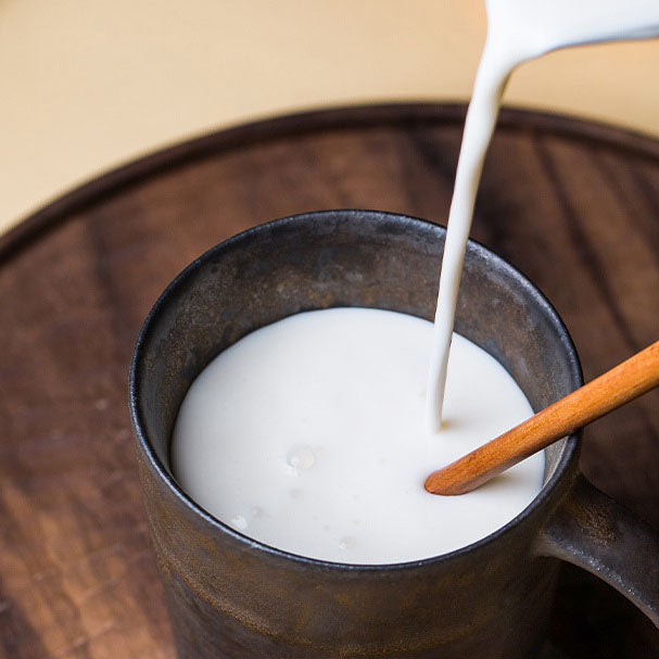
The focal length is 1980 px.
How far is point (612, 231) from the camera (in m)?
0.529
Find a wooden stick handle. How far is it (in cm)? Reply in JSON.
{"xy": [595, 400], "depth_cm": 36.1}
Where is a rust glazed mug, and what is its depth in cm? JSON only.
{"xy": [404, 623], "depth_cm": 37.0}
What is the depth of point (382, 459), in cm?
40.5
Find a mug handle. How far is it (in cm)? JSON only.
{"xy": [653, 595], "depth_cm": 37.2}
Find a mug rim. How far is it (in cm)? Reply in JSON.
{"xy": [294, 557], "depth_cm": 35.6}
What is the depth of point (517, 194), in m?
0.535
